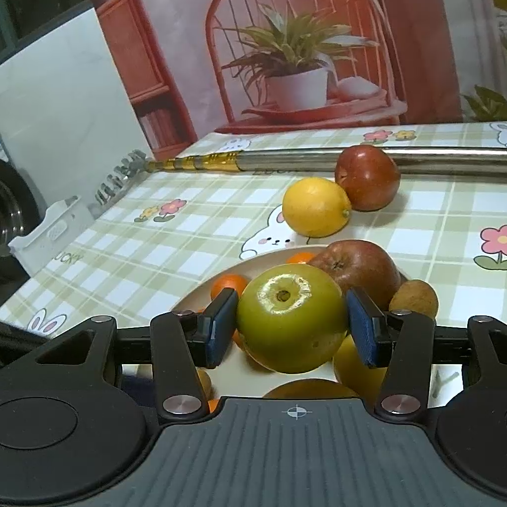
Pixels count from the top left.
**Question:** the green apple located at 291,311 broader than 62 millimetres
Return a boolean.
**Answer:** false

**Question:** distance camera the red apple located at 365,171
Use millimetres.
**Answer:** 328 millimetres

**Question:** How wide should I open the fingers to get around the red apple located at 365,171? Use millimetres.
**Answer:** 53 millimetres

**Question:** From this vantage point, how far off is the green apple located at 291,311? Use millimetres.
**Answer:** 123 millimetres

**Question:** Depth estimate for the yellow lemon located at 316,207, please. Use millimetres.
**Answer:** 317 millimetres

